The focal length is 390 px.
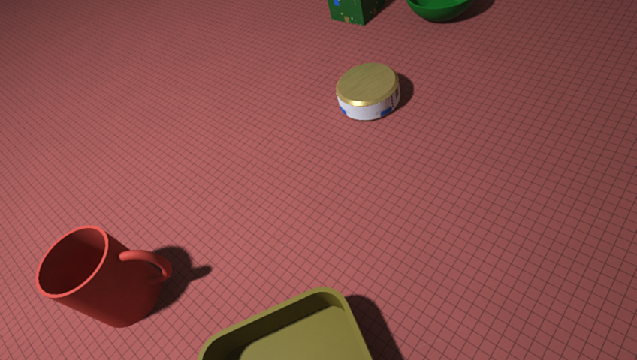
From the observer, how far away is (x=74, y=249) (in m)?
0.419

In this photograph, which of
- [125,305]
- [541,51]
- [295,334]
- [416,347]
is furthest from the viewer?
[541,51]

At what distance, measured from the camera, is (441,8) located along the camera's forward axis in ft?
1.886

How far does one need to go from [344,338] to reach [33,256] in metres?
0.443

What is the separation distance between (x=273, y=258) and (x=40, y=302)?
30.0 centimetres

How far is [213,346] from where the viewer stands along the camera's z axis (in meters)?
0.361

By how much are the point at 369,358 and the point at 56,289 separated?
0.316m

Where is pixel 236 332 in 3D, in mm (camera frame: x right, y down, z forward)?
(-76, 141, 364)

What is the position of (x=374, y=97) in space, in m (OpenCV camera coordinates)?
(0.072, -0.107, 0.505)

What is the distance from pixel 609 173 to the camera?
406 millimetres

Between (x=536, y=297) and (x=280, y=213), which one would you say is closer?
(x=536, y=297)

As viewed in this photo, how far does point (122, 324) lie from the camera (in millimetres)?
428

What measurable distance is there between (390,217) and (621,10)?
44.8cm

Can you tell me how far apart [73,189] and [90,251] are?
0.210 m

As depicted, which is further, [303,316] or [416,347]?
[303,316]

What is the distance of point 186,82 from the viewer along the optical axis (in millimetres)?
692

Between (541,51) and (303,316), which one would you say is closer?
(303,316)

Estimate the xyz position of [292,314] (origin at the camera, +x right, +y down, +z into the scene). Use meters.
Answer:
(-0.025, 0.130, 0.379)

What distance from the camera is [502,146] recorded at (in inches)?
17.96

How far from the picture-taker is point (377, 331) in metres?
0.368

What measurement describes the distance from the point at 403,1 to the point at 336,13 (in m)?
0.117

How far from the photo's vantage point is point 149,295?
1.422 ft

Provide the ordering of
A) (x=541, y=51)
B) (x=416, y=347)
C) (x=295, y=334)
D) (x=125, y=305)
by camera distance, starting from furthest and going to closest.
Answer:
1. (x=541, y=51)
2. (x=125, y=305)
3. (x=295, y=334)
4. (x=416, y=347)
